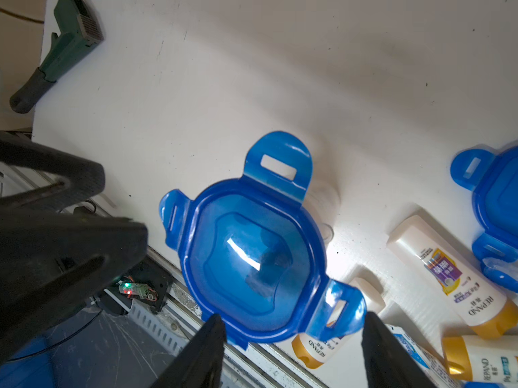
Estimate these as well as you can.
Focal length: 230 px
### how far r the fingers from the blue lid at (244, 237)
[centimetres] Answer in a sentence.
The gap between the jaw tips and the blue lid at (244, 237) is about 4.3cm.

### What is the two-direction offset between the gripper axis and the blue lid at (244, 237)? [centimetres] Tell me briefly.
Move the gripper 2.3cm left and 2.0cm up.

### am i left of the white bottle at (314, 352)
yes

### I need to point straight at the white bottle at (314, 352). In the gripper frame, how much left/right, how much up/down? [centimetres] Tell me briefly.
Move the gripper 2.7cm right and 17.2cm down.

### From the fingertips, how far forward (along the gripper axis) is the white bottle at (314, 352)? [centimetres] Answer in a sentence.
The gripper's remaining advance to be level with the white bottle at (314, 352) is 9.3cm.

